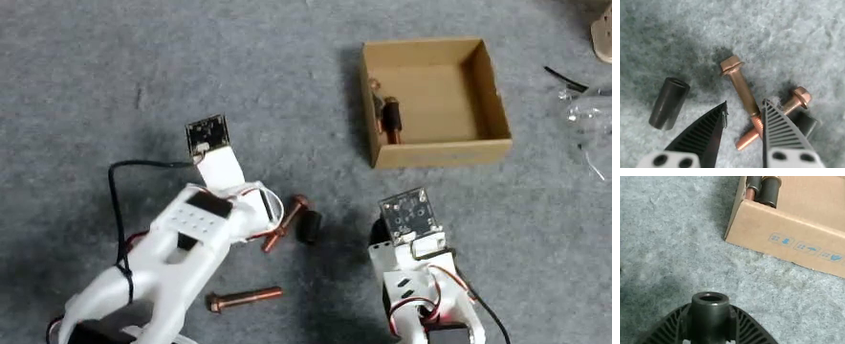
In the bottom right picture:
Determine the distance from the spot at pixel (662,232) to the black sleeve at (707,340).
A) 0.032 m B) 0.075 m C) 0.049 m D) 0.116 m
D)

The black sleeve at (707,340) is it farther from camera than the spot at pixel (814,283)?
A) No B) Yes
A)

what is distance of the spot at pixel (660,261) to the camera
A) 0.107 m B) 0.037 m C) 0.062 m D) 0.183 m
D)

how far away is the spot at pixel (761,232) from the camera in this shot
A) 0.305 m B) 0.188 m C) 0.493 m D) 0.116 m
B)

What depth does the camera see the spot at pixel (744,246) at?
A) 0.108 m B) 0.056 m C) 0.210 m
C)

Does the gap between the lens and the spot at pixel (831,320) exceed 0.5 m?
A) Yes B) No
B)

